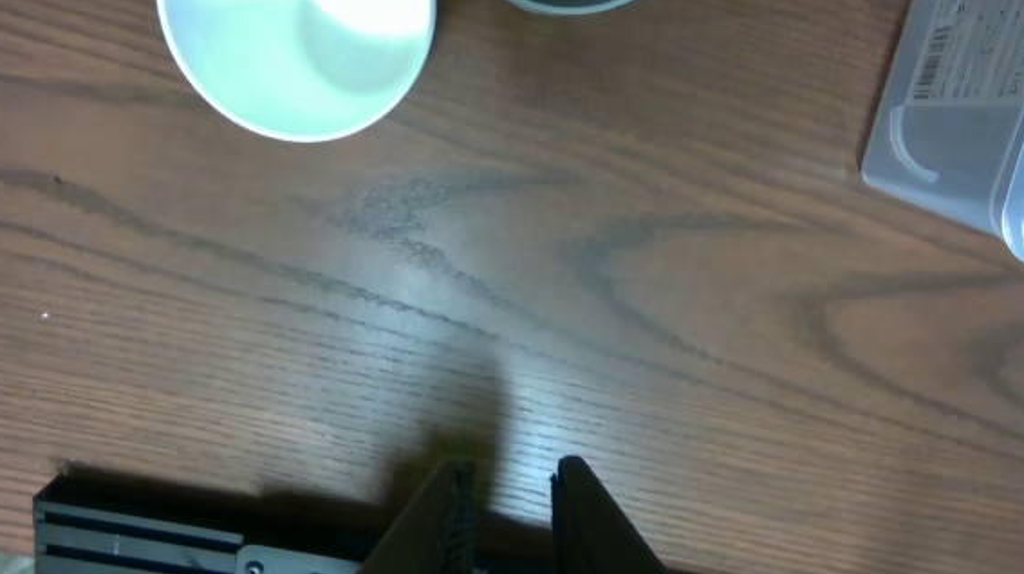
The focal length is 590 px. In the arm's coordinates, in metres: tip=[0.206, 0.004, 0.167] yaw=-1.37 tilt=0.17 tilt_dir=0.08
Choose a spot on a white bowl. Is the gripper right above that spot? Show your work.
White bowl: at (300, 27)
Going straight down, the gripper lands at: (490, 241)
Gap right in the picture ≈ -0.075 m
Gap up in the picture ≈ 0.090 m
Picture right, in the arm's axes = (cos(yaw), sin(yaw)) = (cos(-1.37), sin(-1.37)) = (0.199, -0.980)
Picture up, in the arm's axes = (-sin(yaw), cos(yaw)) = (0.980, 0.199)
Move = gap right × picture right + gap up × picture up = -0.075 × (0.199, -0.980) + 0.090 × (0.980, 0.199) = (0.073, 0.091) m
Target = tip + move = (0.206, 0.004) + (0.073, 0.091) = (0.279, 0.095) m
Distance to move = √(0.073² + 0.091²) = 0.117 m
Lined up (within 0.02 m)? 0.117 ≥ 0.02, so no
